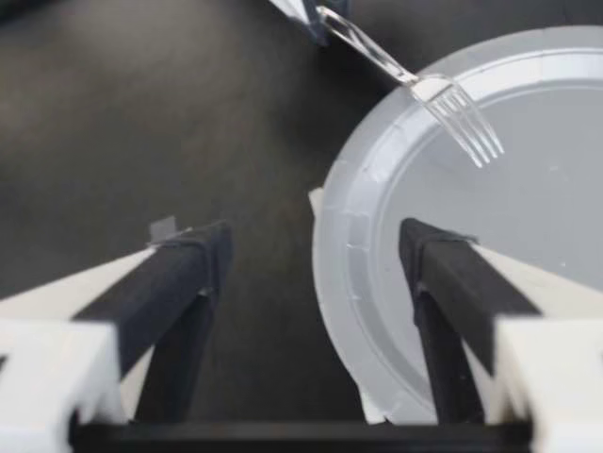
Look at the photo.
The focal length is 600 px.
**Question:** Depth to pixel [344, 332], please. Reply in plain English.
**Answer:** About 12.4 inches from the camera.

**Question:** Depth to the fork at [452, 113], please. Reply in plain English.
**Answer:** About 14.1 inches from the camera.

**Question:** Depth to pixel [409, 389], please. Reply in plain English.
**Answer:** About 11.6 inches from the camera.

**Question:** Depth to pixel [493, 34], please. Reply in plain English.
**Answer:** About 15.3 inches from the camera.

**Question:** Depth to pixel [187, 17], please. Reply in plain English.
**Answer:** About 19.5 inches from the camera.

